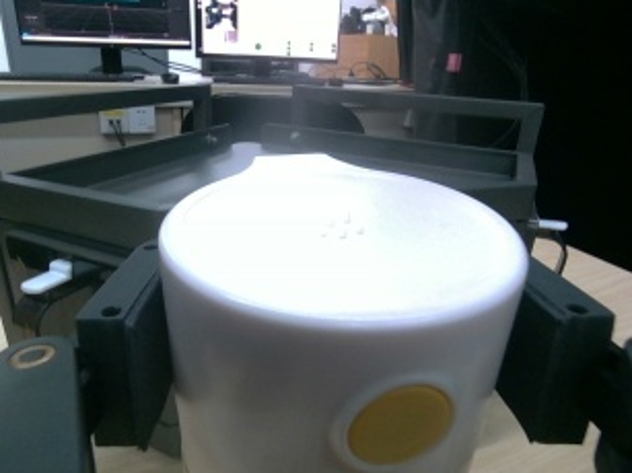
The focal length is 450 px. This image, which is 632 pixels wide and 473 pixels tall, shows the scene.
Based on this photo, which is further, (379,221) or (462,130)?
(462,130)

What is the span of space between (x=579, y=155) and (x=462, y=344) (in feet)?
5.19

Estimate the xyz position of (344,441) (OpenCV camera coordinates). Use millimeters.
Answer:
(4, 29, 63)

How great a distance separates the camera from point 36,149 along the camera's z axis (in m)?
1.33

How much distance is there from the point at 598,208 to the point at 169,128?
1366mm

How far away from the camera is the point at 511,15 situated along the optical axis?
147.3cm

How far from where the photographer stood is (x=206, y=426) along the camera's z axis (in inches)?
2.81

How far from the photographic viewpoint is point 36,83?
129.9cm

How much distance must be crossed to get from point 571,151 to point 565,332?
1573mm

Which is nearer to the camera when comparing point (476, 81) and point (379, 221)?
point (379, 221)

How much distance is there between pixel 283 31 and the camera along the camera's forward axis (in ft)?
5.96

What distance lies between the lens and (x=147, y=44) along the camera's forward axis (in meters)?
1.68

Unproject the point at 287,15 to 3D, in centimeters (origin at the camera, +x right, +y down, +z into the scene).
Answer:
(-11.9, -89.5, 179.8)

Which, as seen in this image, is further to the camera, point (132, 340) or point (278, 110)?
point (278, 110)

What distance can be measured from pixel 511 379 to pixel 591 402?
13 millimetres

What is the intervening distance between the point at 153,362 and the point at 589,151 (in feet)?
5.18

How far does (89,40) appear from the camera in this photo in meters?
1.59

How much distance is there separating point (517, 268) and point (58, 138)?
5.119 feet

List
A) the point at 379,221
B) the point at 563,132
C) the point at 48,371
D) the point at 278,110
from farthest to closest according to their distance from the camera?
the point at 563,132 → the point at 278,110 → the point at 379,221 → the point at 48,371

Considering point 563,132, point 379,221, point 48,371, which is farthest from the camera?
point 563,132

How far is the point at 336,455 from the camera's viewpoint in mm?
64

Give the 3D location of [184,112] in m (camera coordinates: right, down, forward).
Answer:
(-0.441, -0.416, 1.461)

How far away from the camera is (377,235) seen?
0.246 ft
